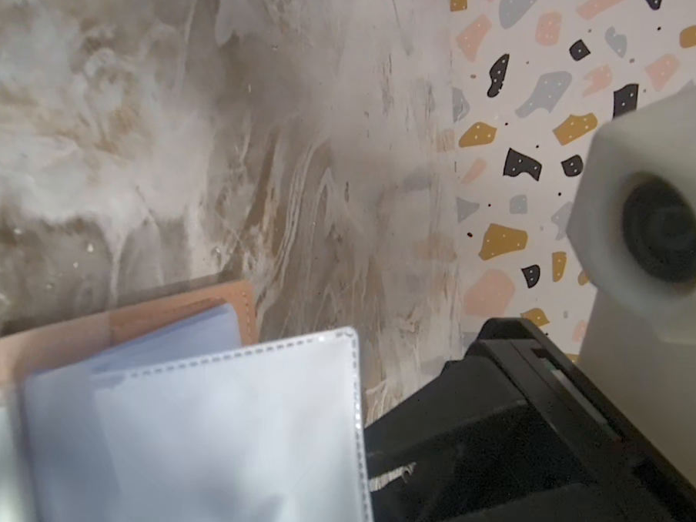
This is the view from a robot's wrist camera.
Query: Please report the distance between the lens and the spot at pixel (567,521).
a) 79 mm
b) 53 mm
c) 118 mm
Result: c)
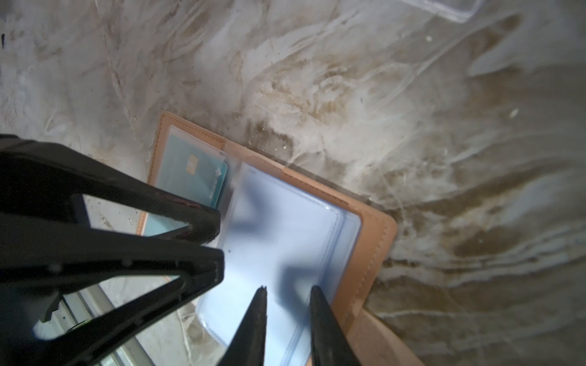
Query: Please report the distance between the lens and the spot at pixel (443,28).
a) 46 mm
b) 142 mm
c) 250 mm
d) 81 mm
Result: d)
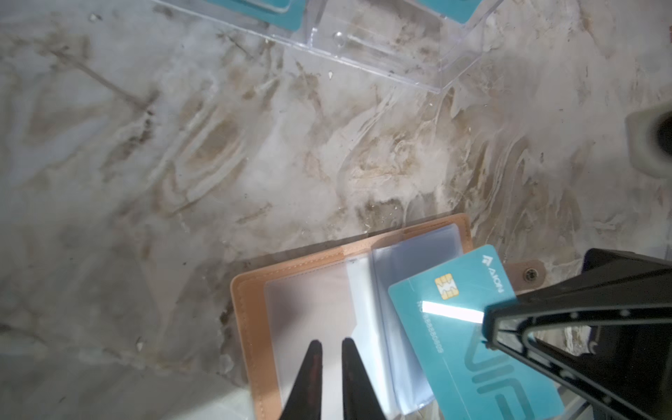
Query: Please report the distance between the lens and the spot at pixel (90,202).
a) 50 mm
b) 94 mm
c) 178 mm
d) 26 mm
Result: b)
